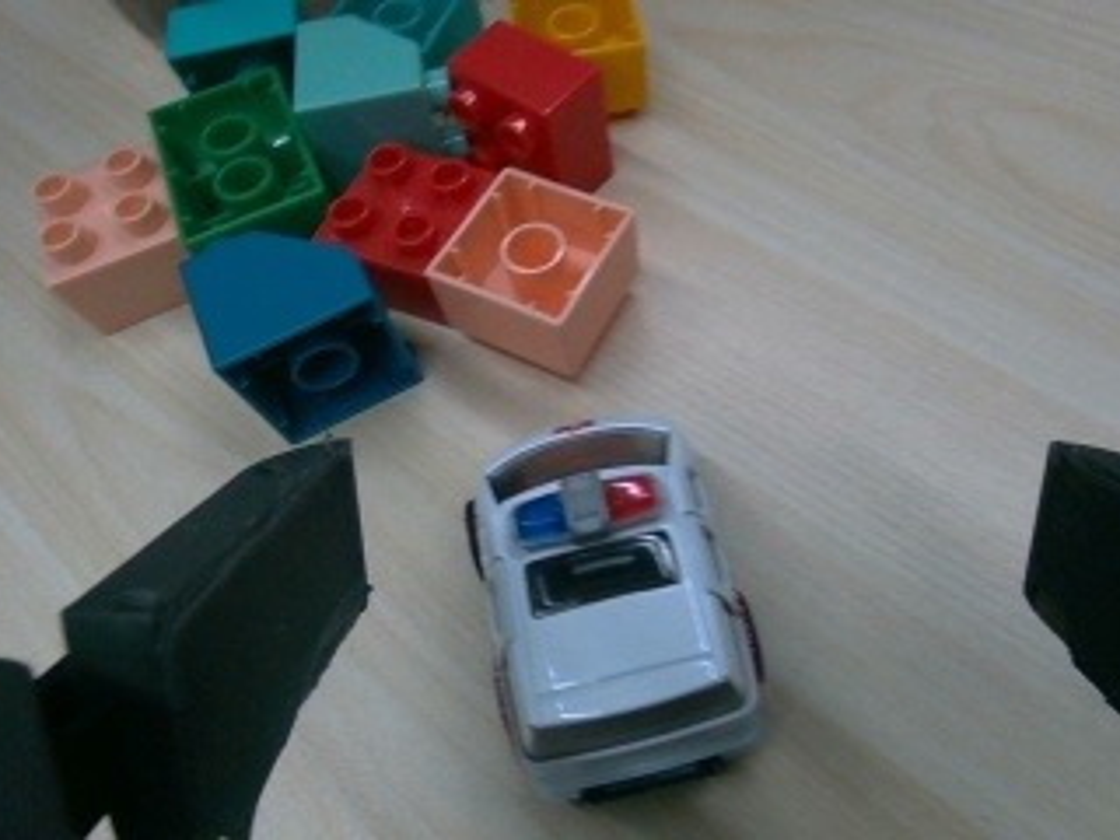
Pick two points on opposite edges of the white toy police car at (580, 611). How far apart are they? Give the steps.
Real size: about 3.4 cm
Opposite edges: (494, 632), (729, 576)
Apparent size = sqrt((729 - 494)^2 + (632 - 576)^2) = 242 px
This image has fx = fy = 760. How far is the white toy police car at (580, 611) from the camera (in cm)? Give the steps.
Depth = focal length * real size / apparent size = 760 * 3.4 / 242 = 10.7 cm
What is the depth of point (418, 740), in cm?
13.3
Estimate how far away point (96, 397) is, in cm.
17.3
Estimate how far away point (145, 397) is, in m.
0.172
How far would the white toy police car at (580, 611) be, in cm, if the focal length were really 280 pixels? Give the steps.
Depth = focal length * real size / apparent size = 280 * 3.4 / 242 = 3.9 cm
